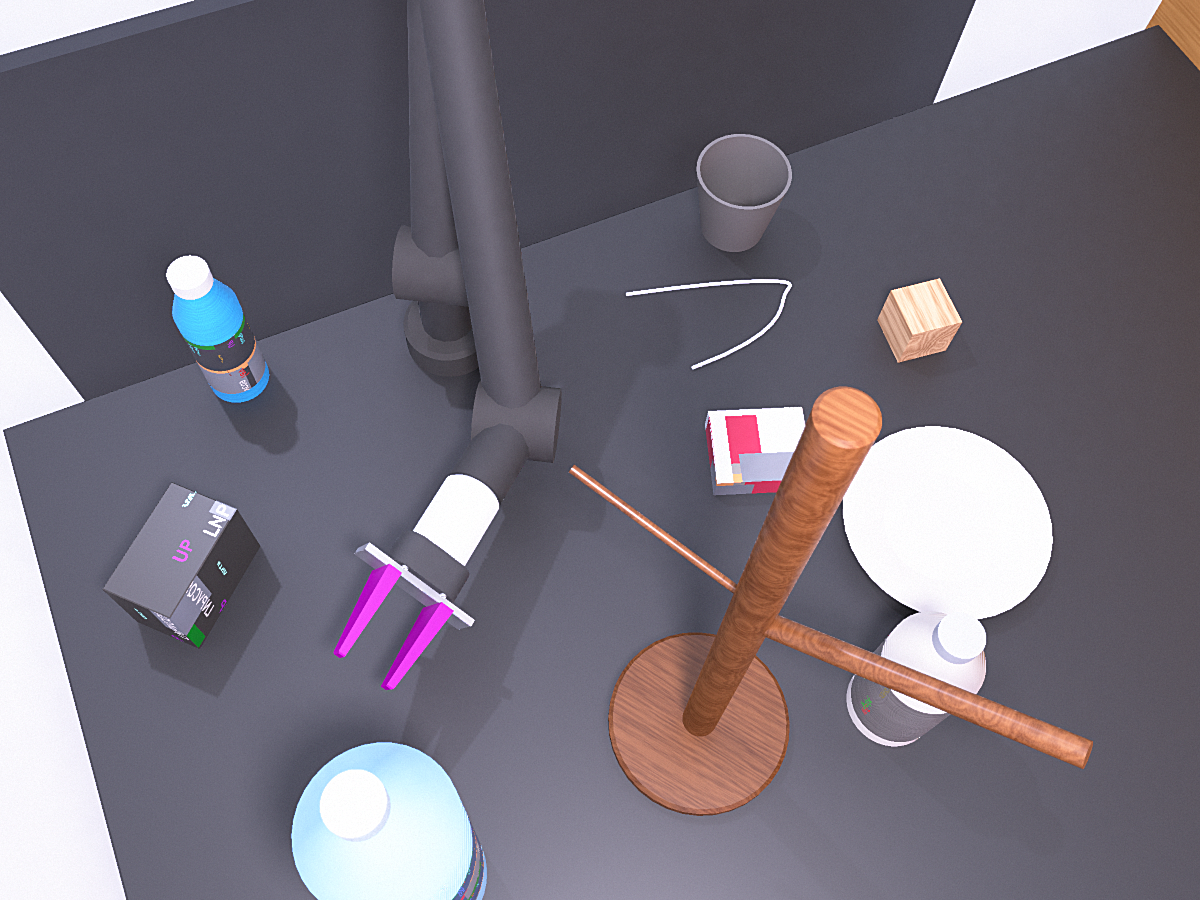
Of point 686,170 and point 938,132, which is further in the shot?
point 686,170

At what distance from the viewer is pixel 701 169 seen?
3.283 feet

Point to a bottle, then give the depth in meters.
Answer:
[925,653], 0.731 meters

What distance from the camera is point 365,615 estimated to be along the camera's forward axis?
768 millimetres

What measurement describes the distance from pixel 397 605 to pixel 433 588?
10.0cm

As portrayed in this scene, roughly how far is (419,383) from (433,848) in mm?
483

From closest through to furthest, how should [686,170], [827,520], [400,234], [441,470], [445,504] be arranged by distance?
[827,520]
[445,504]
[400,234]
[441,470]
[686,170]

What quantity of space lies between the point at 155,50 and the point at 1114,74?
929 millimetres

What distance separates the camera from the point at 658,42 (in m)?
1.28

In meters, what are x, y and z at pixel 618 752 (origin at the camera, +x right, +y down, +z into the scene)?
(0.013, 0.220, 0.830)

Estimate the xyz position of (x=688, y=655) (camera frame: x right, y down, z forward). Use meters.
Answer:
(0.067, 0.155, 0.863)

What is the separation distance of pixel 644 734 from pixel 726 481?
0.21 meters

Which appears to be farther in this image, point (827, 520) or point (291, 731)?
point (291, 731)

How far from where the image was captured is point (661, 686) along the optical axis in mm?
851

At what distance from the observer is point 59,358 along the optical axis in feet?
4.26

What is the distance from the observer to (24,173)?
41.81 inches

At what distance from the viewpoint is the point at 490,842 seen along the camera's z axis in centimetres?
81.2

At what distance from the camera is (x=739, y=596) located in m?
0.58
